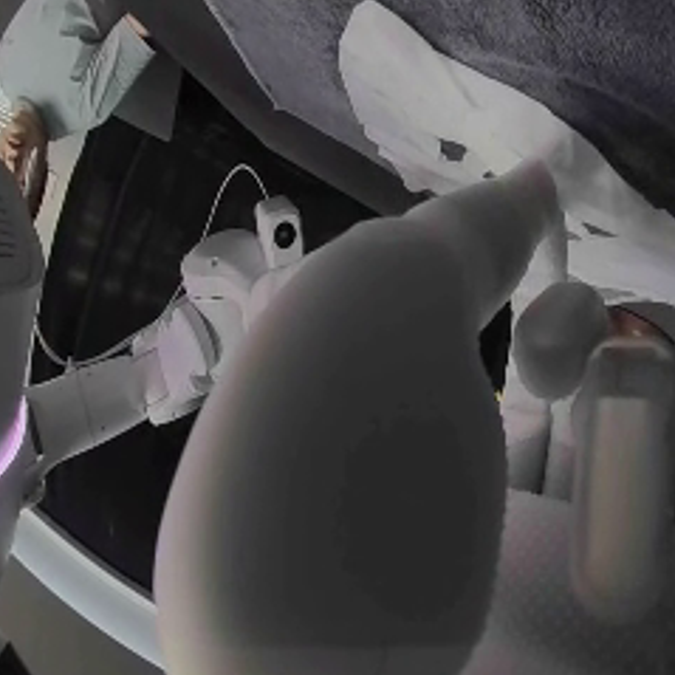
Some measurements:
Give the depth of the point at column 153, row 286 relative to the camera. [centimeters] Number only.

149.6

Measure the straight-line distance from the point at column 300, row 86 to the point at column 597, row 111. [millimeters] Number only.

194

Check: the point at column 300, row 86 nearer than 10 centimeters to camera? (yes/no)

no

